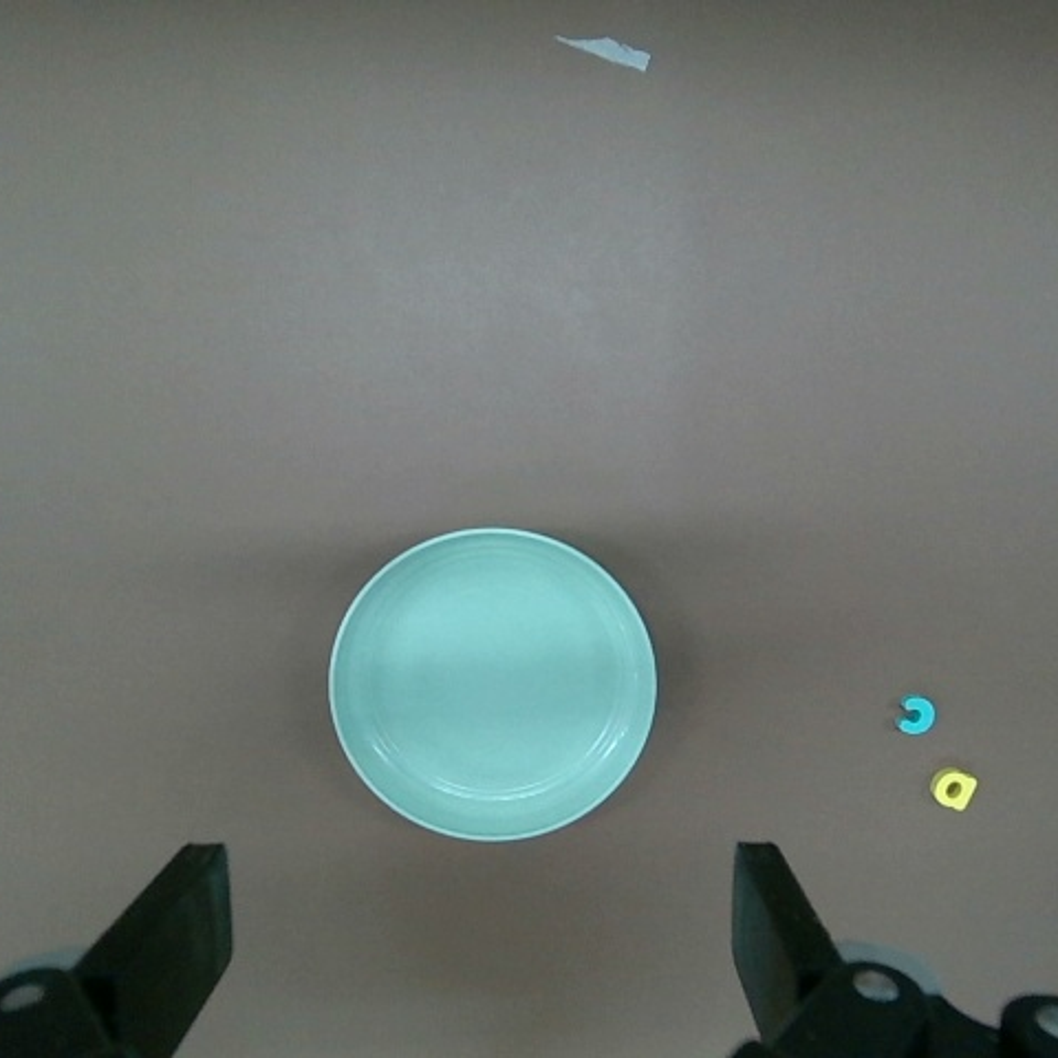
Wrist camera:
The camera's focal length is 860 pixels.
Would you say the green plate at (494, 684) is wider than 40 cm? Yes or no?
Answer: no
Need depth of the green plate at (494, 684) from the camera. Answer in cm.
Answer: 53.6 cm
